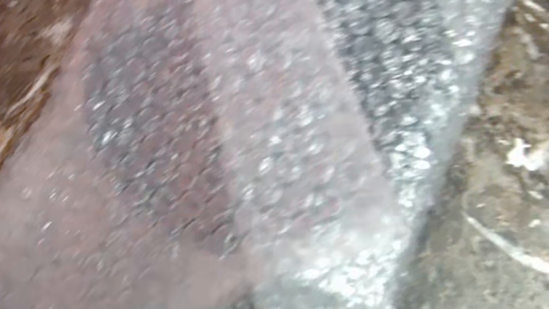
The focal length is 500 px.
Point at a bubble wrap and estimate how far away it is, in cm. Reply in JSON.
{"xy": [196, 225], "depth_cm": 21.1}
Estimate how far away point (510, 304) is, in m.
0.196
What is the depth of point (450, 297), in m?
0.198
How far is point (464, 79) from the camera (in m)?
0.219
